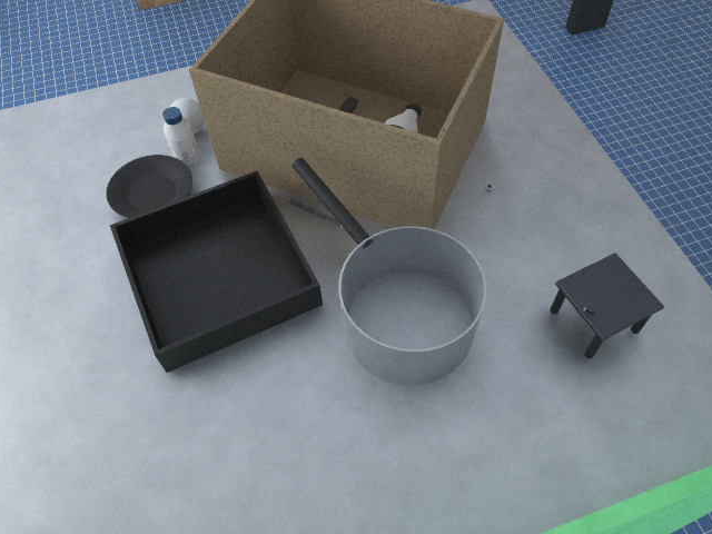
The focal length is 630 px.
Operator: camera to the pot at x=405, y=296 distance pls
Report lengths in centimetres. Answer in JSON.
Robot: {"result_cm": 97.5}
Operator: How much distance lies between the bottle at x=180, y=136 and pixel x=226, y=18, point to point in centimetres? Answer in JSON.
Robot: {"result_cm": 173.6}
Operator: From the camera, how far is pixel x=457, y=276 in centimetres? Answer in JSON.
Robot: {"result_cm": 94.7}
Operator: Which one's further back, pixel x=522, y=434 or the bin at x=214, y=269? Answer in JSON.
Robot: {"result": "bin at x=214, y=269"}
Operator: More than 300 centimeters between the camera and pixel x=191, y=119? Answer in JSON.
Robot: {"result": false}
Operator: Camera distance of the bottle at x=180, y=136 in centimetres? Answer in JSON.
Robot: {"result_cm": 108.8}
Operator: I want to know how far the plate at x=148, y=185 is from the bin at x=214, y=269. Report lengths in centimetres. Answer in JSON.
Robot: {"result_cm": 22.6}
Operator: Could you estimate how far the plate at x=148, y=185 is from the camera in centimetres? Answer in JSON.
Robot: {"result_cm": 111.8}
